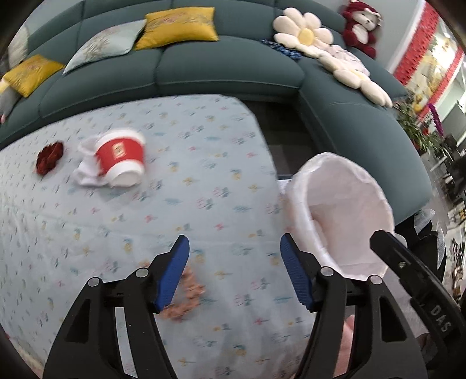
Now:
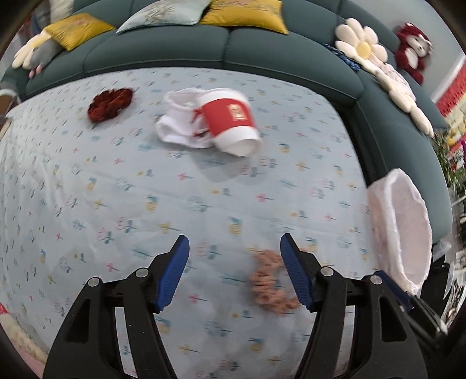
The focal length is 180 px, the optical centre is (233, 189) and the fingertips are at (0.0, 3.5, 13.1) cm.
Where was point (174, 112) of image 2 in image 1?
[86, 158]
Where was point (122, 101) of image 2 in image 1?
[56, 154]
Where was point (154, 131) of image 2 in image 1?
[77, 176]
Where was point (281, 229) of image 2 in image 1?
[166, 243]
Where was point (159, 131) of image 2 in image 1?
[77, 177]
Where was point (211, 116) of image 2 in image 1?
[103, 158]
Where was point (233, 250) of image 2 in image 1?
[128, 264]
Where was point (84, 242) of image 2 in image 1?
[44, 268]
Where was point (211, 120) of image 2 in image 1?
[103, 161]
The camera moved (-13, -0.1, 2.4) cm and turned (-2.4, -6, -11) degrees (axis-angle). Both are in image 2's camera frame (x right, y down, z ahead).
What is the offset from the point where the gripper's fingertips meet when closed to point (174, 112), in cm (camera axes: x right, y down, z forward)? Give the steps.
In image 1: (86, 158)
Lens distortion: too large to triangulate
Depth by eye ≈ 22.2 cm
Right of the camera ≈ -8.2 cm
Down from the camera ≈ -10.6 cm
Offset = (right, down, depth) − fingertips = (-8.2, -10.6, 22.2) − (0.0, 3.5, 13.1) = (-8.2, -14.1, 9.1) cm
Between the fingers? no
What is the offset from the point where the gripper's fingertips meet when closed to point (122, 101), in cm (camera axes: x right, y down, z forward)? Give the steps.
In image 1: (56, 154)
Lens distortion: too large to triangulate
Depth by eye ≈ 22.2 cm
Right of the camera ≈ -17.8 cm
Down from the camera ≈ -14.2 cm
Offset = (right, down, depth) − fingertips = (-17.8, -14.2, 22.2) − (0.0, 3.5, 13.1) = (-17.8, -17.7, 9.1) cm
Between the fingers? no
